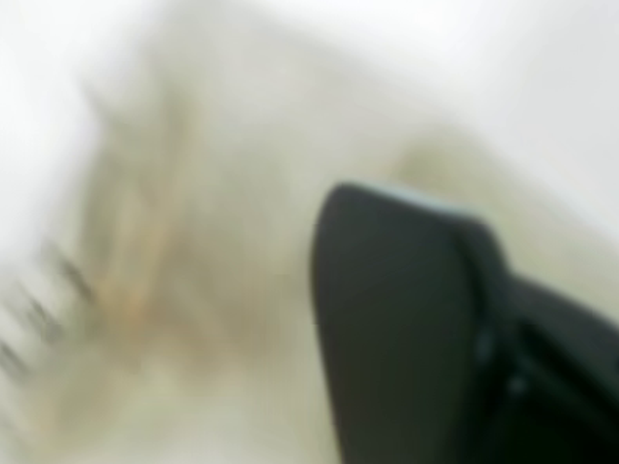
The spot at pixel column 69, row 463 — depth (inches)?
roughly 8.2 inches

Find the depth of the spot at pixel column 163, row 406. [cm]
roughly 21.5 centimeters

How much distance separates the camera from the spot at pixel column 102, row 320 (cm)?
roughly 22.0 centimeters

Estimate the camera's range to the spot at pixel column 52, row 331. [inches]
roughly 8.6 inches

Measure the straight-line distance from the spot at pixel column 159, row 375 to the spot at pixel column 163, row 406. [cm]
roughly 0.8 centimeters

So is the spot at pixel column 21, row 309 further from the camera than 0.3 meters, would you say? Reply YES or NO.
NO

